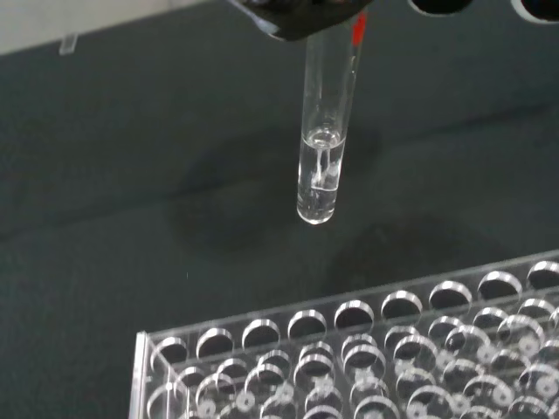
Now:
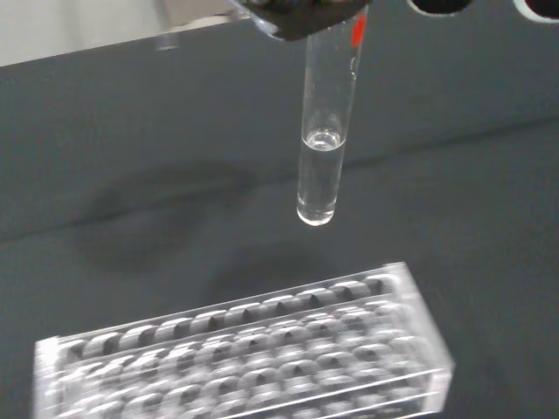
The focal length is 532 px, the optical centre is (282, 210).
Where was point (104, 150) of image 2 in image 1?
[193, 117]
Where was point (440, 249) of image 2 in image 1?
out of view
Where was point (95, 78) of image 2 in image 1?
[180, 41]
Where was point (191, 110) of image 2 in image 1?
[289, 69]
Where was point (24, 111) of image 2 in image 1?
[105, 79]
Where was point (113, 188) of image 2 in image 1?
[205, 158]
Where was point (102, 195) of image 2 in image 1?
[193, 167]
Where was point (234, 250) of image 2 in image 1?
[355, 227]
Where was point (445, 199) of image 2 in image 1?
out of view
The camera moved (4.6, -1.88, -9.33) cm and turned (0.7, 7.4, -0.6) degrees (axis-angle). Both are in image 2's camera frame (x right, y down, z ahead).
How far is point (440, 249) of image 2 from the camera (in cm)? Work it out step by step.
Match in image 1: out of view, so can't triangulate
Depth ~ 47.2 cm
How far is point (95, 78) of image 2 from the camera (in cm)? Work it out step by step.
Match in image 1: (180, 41)
Lens distortion: small
Corrected for the turn = (180, 41) rotated by (-0.7, -7.4, 0.6) degrees = (109, 41)
Parallax in y = 41 - 78 = -37 px
Pixels from centre = 41 - 210 = -169 px
Depth = (focal length * move down - pixels from centre * move ahead) / parallax = (532 * (-1.88) - (-169) * (-9.33)) / (-37) = (-1000.16 - 1576.77) / (-37) = -2576.93 / (-37) = 69.6 cm
